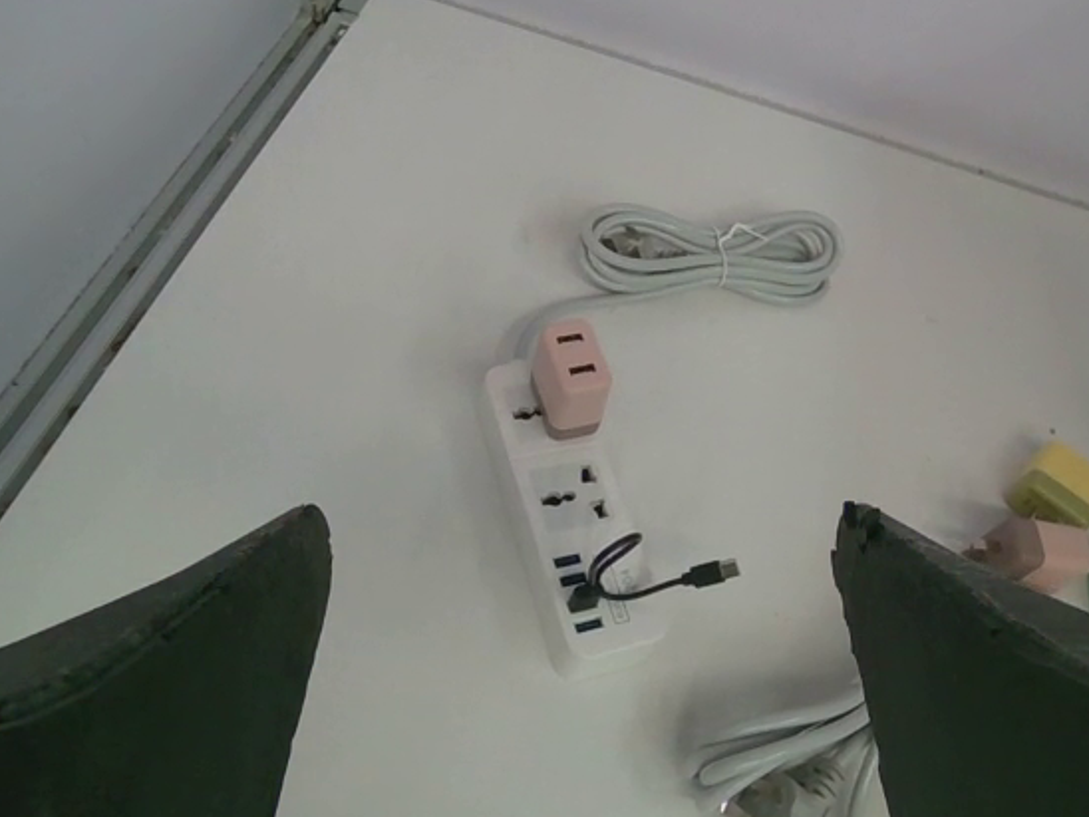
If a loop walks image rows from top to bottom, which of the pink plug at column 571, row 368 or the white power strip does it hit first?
the pink plug
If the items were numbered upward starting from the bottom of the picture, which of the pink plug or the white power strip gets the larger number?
the pink plug
